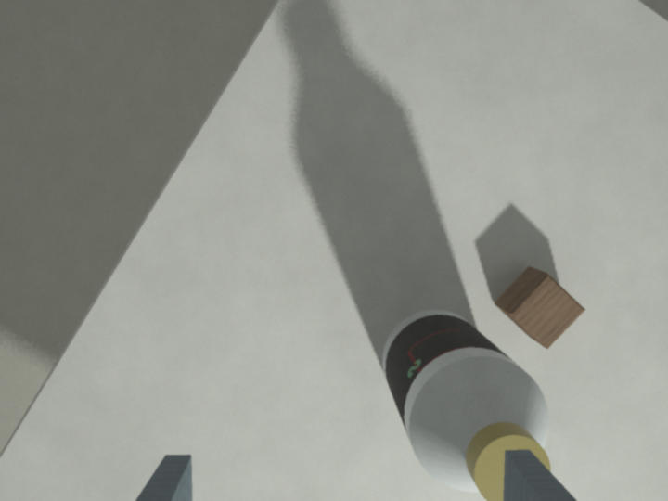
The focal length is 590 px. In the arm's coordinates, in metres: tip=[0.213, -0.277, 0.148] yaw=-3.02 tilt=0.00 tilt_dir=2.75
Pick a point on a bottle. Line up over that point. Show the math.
Bottle: at (462, 402)
Going straight down, the gripper lands at: (328, 322)
Gap right in the image ≈ 0.055 m
Gap up in the image ≈ -0.007 m
Image right, in the arm's axes = (cos(yaw), sin(yaw)) = (cos(-3.02), sin(-3.02)) = (-0.993, -0.121)
Image up, in the arm's axes = (-sin(yaw), cos(yaw)) = (0.121, -0.993)
Move = gap right * image right + gap up * image up = 0.055 * (-0.993, -0.121) + (-0.007) * (0.121, -0.993) = (-0.055, 0.000) m
New position = tip + move = (0.213, -0.277) + (-0.055, 0.000) = (0.158, -0.277) m
Length of the move = sqrt((-0.055)^2 + 0.000^2) = 0.055 m
Lined up to begin with (within 0.02 m)? 0.055 >= 0.02, so no
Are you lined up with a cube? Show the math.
Cube: at (539, 306)
Going straight down, the gripper lands at: (328, 322)
Gap right in the image ≈ 0.122 m
Gap up in the image ≈ 0.016 m
Image right, in the arm's axes = (cos(yaw), sin(yaw)) = (cos(-3.02), sin(-3.02)) = (-0.993, -0.121)
Image up, in the arm's axes = (-sin(yaw), cos(yaw)) = (0.121, -0.993)
Move = gap right * image right + gap up * image up = 0.122 * (-0.993, -0.121) + 0.016 * (0.121, -0.993) = (-0.119, -0.031) m
New position = tip + move = (0.213, -0.277) + (-0.119, -0.031) = (0.094, -0.308) m
Length of the move = sqrt((-0.119)^2 + (-0.031)^2) = 0.123 m
Lined up (within 0.02 m)? 0.123 >= 0.02, so no
